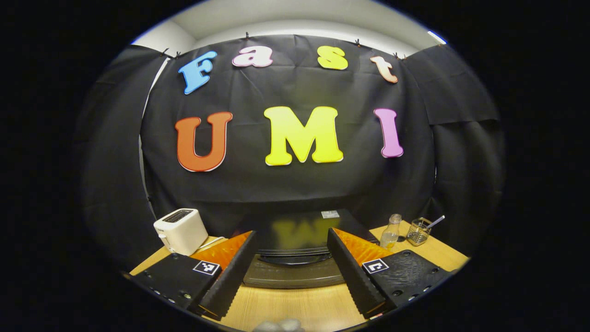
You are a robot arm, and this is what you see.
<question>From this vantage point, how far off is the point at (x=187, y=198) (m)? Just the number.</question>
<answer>0.558</answer>
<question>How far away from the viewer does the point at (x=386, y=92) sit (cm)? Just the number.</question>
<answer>63.4</answer>
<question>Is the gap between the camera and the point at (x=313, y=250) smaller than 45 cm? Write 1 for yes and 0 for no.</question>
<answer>1</answer>
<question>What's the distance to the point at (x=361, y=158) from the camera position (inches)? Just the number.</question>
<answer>25.0</answer>
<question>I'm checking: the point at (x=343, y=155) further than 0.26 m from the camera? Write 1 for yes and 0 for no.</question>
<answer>1</answer>
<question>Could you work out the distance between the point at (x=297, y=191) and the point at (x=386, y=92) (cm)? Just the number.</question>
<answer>82.0</answer>
